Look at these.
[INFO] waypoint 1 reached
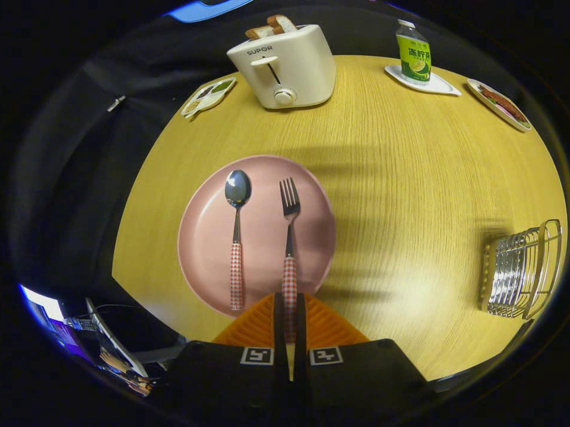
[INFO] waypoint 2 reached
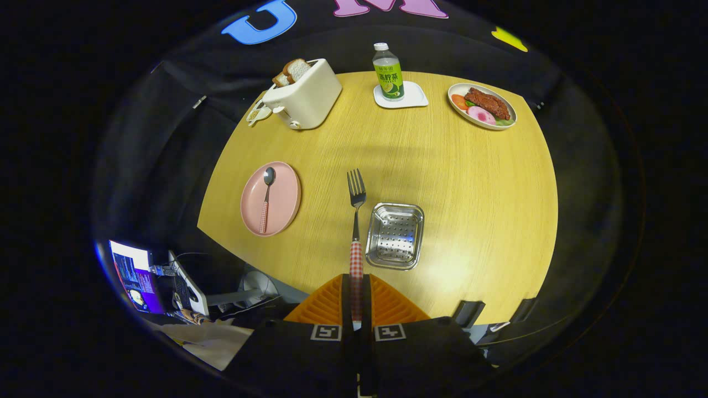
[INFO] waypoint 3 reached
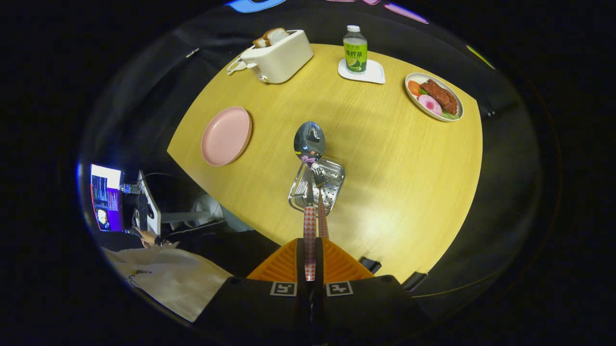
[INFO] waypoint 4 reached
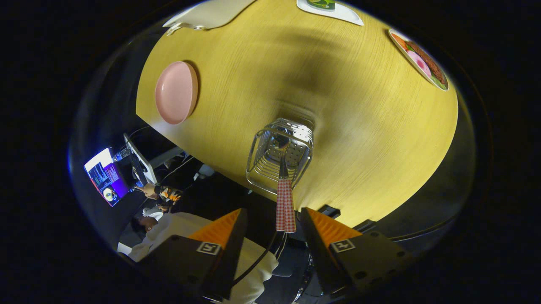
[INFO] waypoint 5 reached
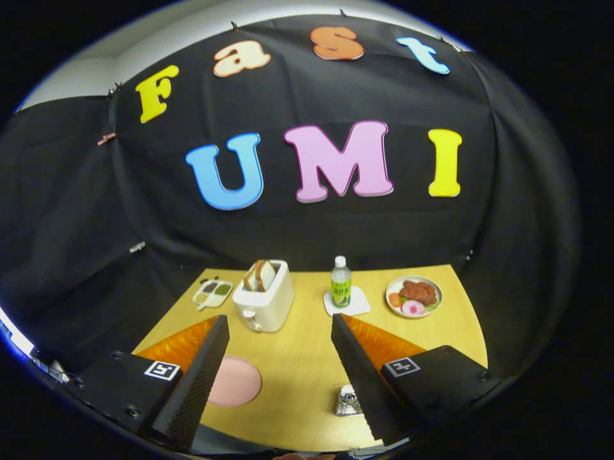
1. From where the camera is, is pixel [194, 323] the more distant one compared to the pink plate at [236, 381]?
Yes
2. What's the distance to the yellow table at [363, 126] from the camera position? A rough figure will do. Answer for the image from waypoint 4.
The yellow table at [363, 126] sits about 21cm away.
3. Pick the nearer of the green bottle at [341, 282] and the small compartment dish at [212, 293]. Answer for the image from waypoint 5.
The green bottle is closer to the camera.
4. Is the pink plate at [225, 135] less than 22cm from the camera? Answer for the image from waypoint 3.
No
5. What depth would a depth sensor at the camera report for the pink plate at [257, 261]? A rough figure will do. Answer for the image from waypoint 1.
The pink plate at [257, 261] sits about 21cm away.
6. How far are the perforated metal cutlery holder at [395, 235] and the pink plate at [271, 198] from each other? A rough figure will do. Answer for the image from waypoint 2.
Estimated: 32cm.
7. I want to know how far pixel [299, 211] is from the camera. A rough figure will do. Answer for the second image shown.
It's 40cm away.
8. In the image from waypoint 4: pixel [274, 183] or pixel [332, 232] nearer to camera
Should be pixel [332, 232].
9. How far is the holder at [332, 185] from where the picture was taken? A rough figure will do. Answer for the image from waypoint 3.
Depth: 32cm.
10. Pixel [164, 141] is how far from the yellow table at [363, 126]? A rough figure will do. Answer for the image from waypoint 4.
Somewhere around 180cm.
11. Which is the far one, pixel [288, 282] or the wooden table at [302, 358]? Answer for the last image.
Pixel [288, 282] is farther.
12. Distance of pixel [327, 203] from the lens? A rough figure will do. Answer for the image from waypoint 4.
The depth is 31cm.
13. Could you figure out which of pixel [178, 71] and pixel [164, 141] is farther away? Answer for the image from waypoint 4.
The more distant is pixel [164, 141].
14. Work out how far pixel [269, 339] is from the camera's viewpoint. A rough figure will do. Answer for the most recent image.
Close to 55cm.
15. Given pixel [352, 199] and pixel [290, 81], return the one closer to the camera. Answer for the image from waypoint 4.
It looks like pixel [290, 81] is nearer.
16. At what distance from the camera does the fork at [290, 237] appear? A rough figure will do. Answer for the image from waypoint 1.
Roughly 20cm from the viewpoint.
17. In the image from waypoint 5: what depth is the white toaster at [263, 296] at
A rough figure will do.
Depth: 54cm.
